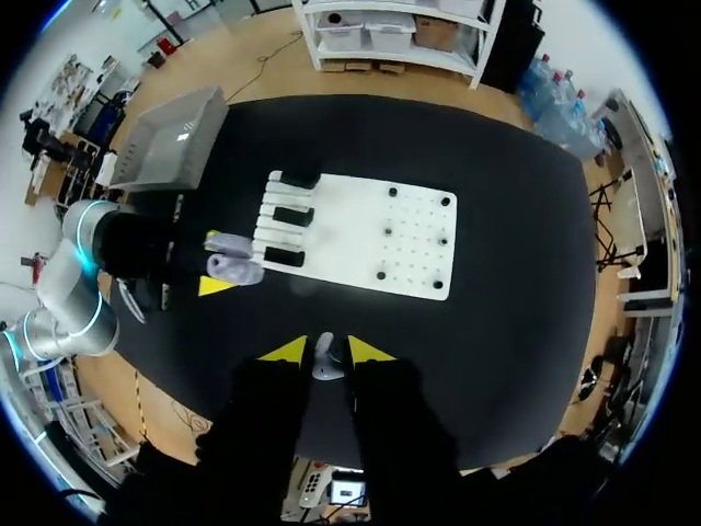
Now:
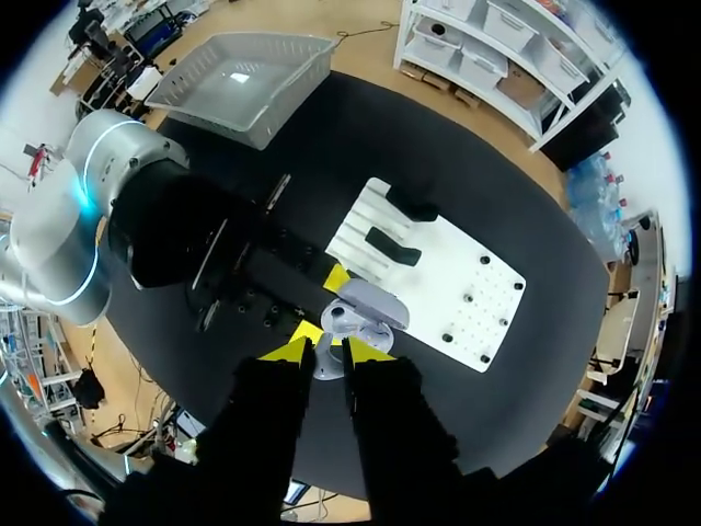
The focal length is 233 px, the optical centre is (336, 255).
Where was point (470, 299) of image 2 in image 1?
[391, 232]
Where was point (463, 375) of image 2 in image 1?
[420, 308]
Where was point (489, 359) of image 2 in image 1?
[443, 284]
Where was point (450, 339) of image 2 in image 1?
[384, 275]
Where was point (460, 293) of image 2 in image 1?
[379, 230]
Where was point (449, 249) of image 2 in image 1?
[352, 197]
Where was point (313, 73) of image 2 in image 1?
[212, 117]
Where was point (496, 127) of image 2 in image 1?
[430, 82]
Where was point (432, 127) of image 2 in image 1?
[314, 109]
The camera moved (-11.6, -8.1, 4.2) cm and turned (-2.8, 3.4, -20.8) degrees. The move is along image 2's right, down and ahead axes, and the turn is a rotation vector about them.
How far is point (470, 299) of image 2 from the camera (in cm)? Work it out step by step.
Match in image 1: (391, 232)
Lens distortion: too large to triangulate
Estimated depth ≈ 26.6 cm
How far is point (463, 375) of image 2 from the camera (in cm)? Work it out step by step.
Match in image 1: (420, 308)
Lens distortion: too large to triangulate
Estimated depth ≈ 26.8 cm
